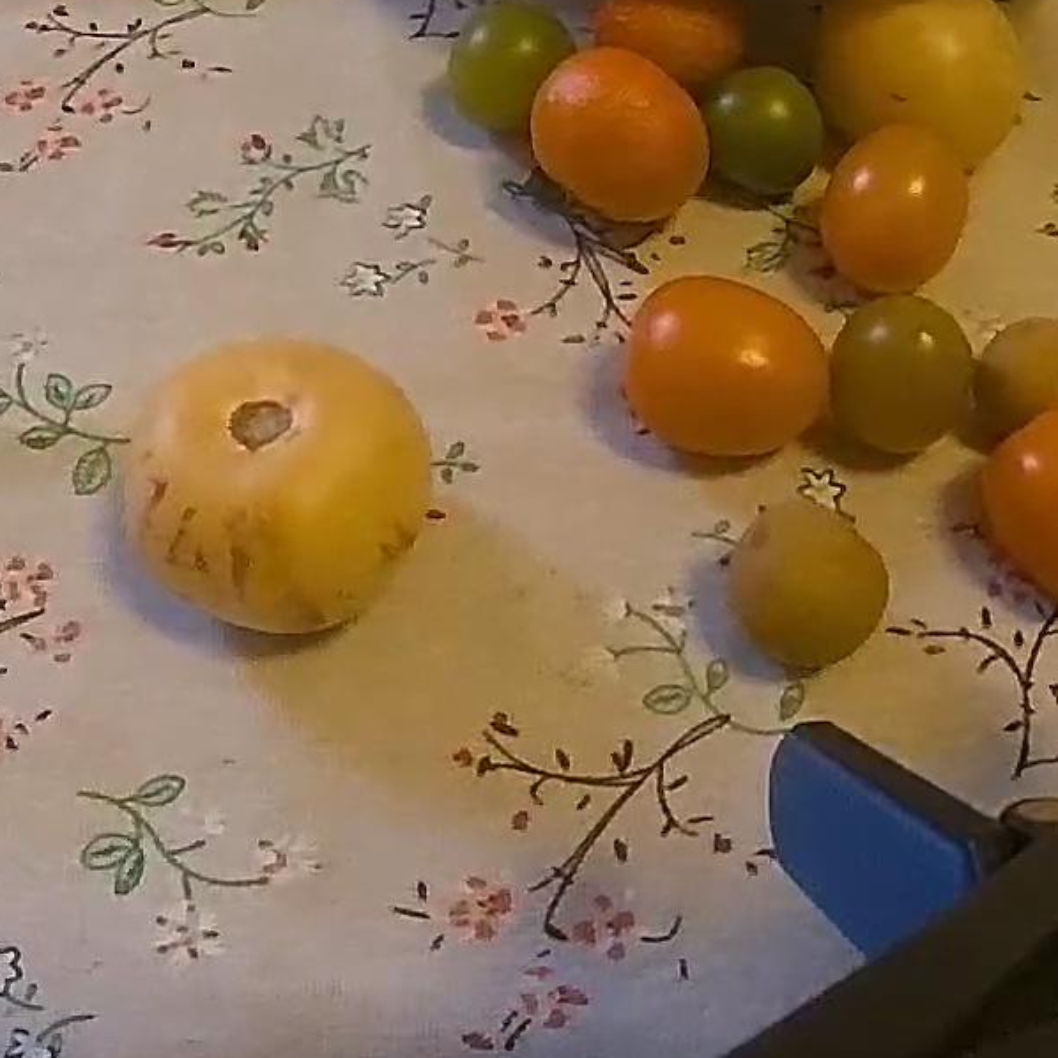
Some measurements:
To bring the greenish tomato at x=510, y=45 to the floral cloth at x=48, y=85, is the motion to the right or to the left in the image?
Left

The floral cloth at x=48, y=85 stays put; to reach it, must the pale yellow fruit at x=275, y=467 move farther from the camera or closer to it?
Farther

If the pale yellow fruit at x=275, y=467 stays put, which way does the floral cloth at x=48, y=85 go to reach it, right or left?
Right

